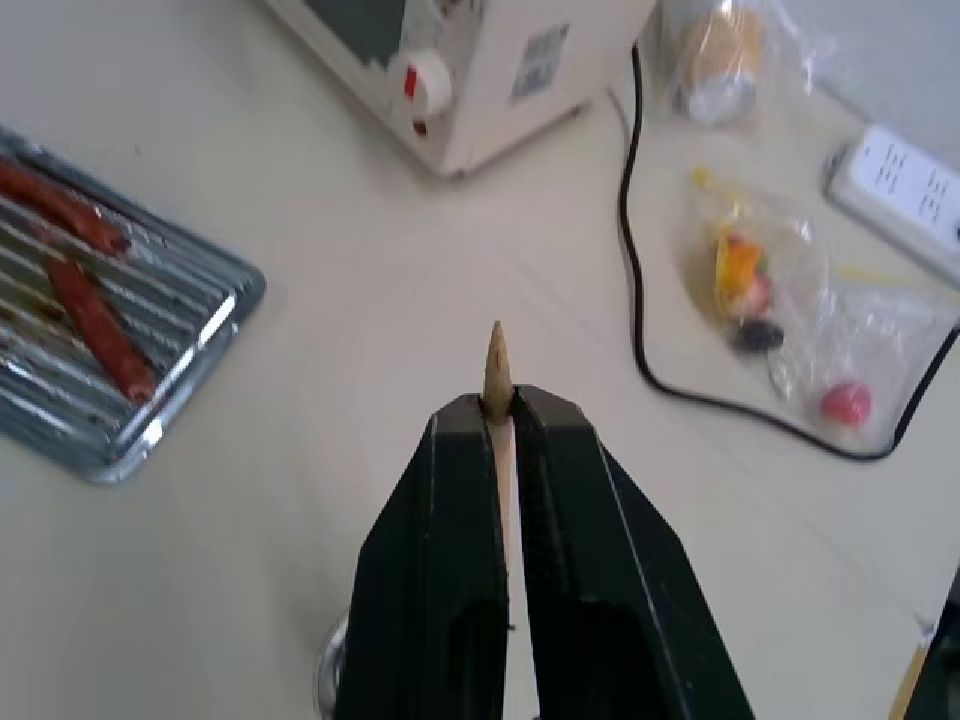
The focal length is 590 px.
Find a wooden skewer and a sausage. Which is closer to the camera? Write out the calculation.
Wooden skewer: at (498, 386), depth ≈ 9.9 cm
Sausage: at (95, 321), depth ≈ 30.8 cm
Comparison: 9.9 < 30.8
Closer to the camera: wooden skewer
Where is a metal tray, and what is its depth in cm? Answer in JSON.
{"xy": [182, 293], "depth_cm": 33.5}
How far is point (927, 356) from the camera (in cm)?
44.0
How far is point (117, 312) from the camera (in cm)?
31.6
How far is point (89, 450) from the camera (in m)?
0.28
